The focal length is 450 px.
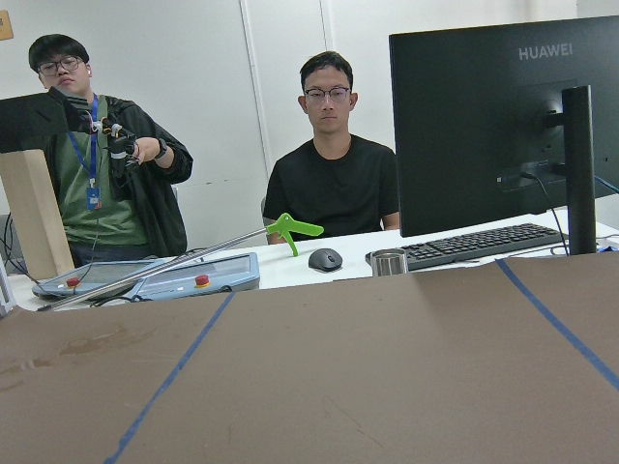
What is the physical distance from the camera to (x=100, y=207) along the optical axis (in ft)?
5.566

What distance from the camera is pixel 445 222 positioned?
0.740 meters

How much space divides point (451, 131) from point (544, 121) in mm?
173

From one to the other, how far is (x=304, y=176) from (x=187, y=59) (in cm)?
135.3

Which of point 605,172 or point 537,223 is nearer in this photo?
point 605,172

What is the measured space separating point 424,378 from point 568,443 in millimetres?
123

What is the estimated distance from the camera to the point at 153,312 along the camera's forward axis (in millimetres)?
660

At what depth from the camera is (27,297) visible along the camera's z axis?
48.00 inches

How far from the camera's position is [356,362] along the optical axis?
0.441 metres

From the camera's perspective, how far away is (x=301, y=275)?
1.056 metres

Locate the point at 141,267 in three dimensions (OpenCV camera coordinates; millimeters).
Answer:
(-459, 100, 1214)

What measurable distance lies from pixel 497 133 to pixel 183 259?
2.536 feet

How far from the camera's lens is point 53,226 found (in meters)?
1.405

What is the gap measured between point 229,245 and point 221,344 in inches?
25.82

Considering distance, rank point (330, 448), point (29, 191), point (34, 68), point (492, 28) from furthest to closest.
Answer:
point (34, 68)
point (29, 191)
point (492, 28)
point (330, 448)

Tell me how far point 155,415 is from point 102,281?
83.0 centimetres

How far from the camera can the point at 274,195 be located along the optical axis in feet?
5.291

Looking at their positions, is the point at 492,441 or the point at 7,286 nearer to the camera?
the point at 492,441

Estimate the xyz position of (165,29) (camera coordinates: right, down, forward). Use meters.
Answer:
(-0.791, -1.099, 2.440)

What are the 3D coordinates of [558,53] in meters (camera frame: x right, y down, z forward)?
(0.405, -0.289, 0.729)

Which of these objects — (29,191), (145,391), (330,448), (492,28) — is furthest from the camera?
(29,191)

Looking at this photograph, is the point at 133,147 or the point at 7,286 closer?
the point at 7,286

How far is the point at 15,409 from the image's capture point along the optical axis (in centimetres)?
44.4
